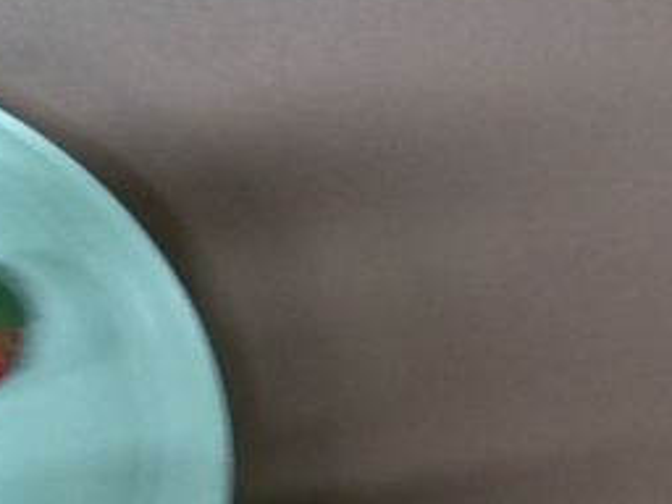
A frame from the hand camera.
The surface at x=185, y=318 lies at roughly 235 mm from the camera.
From the surface at x=618, y=24 to the surface at x=248, y=279 it is 113 mm.
The depth of the surface at x=489, y=101 is 260 mm.
The vector from the surface at x=494, y=395 to the surface at x=489, y=101 has a length of 78 mm.
